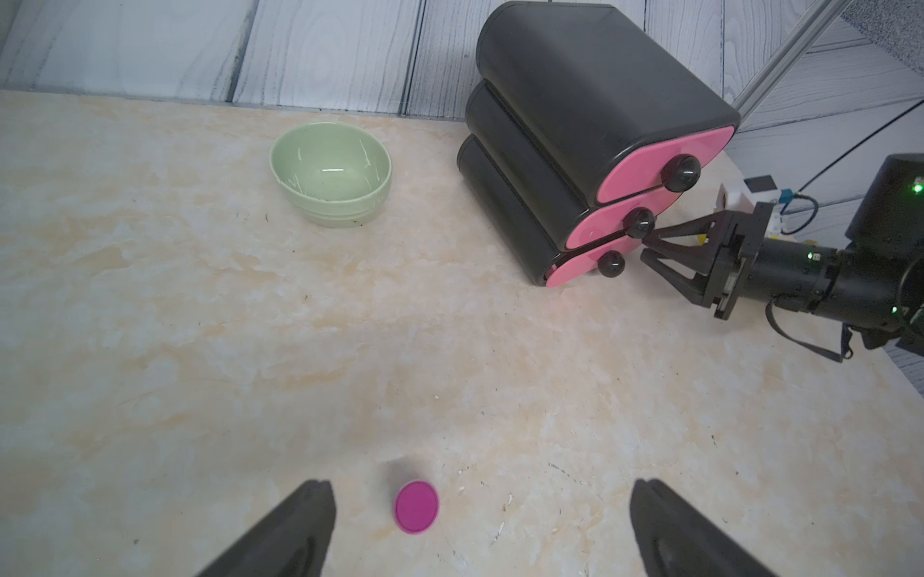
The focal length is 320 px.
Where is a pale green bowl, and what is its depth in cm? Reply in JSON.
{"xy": [328, 161], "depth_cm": 35.1}
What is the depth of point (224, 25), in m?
0.35
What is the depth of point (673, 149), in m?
0.27
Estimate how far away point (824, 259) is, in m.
0.27
